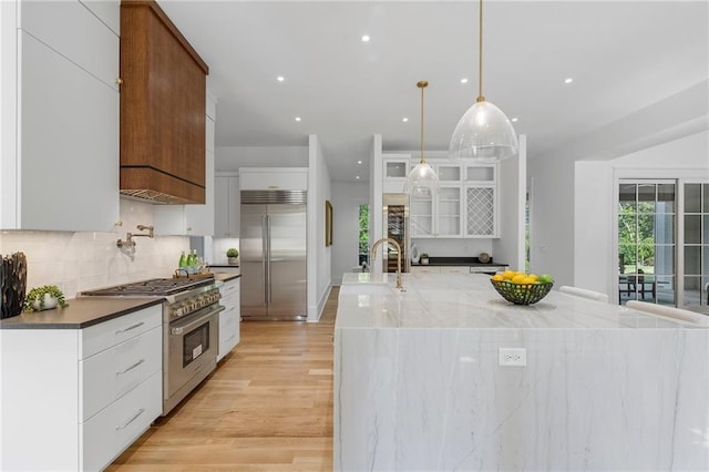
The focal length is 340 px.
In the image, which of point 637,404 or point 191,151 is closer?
point 637,404

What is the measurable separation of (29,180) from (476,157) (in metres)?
2.45

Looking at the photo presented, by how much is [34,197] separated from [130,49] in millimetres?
1290

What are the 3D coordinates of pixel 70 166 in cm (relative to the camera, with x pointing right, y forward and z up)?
(-163, 196, 40)

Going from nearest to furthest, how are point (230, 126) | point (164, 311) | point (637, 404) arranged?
point (637, 404)
point (164, 311)
point (230, 126)

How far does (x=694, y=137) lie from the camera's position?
5.52 m

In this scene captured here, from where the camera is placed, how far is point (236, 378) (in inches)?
127

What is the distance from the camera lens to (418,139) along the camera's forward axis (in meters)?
5.43

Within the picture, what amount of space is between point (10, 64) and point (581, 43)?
3.71 meters

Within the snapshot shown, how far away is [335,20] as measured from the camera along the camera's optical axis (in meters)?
2.45

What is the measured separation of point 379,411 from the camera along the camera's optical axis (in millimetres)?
1438

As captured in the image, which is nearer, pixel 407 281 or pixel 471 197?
pixel 407 281

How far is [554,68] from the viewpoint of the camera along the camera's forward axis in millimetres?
3141

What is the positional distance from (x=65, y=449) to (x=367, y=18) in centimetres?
308

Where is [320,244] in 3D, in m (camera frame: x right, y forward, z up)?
(-0.60, 6.10, -0.15)

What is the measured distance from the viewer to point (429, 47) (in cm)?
277

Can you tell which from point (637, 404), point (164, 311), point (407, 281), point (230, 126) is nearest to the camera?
point (637, 404)

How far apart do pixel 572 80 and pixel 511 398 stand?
10.9 ft

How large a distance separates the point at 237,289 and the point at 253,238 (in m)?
1.54

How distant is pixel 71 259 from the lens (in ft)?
7.57

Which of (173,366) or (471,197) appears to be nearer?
(173,366)

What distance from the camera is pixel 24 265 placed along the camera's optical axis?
74.1 inches

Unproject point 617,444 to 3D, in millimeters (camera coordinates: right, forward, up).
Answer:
(1106, 1434, -878)
